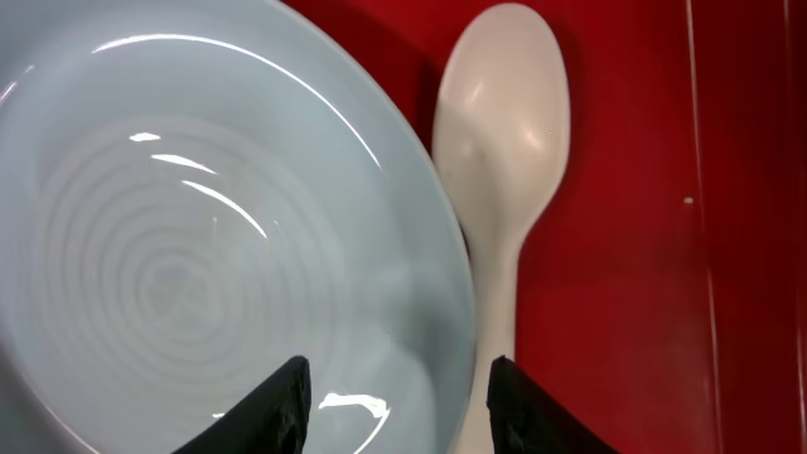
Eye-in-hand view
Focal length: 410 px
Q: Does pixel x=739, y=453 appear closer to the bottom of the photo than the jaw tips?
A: Yes.
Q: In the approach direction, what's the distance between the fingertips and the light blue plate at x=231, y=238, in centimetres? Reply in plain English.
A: 4.2 cm ahead.
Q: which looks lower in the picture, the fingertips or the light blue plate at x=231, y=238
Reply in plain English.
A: In the picture, the fingertips appear lower than the light blue plate at x=231, y=238.
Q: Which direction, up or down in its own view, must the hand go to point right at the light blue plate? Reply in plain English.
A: Move the hand up.
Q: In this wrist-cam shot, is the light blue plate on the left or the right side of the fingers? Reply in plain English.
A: Left.
